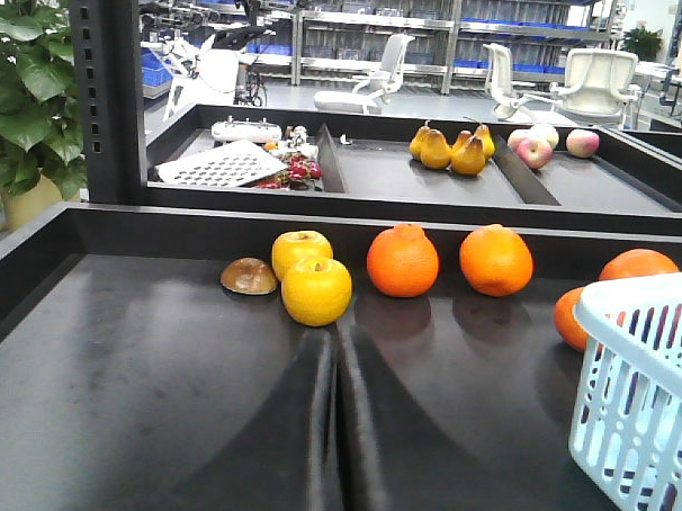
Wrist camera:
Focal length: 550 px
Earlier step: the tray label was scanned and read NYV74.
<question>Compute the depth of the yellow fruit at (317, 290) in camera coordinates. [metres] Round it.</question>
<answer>0.63 m.</answer>
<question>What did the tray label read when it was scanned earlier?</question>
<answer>The tray label read NYV74.</answer>
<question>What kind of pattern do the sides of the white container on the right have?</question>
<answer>Its sides are covered in rows of elongated slots.</answer>
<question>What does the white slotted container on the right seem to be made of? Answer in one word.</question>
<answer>Plastic</answer>
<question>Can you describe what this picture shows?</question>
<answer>A dark gripper reaches over a black tray holding yellow and orange fruit and a white slotted basket, with more fruit in trays behind it and white office chairs and shelves in the background.</answer>
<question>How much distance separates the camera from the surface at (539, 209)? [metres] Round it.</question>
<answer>0.91 m.</answer>
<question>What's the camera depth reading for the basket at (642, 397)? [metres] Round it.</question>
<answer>0.40 m.</answer>
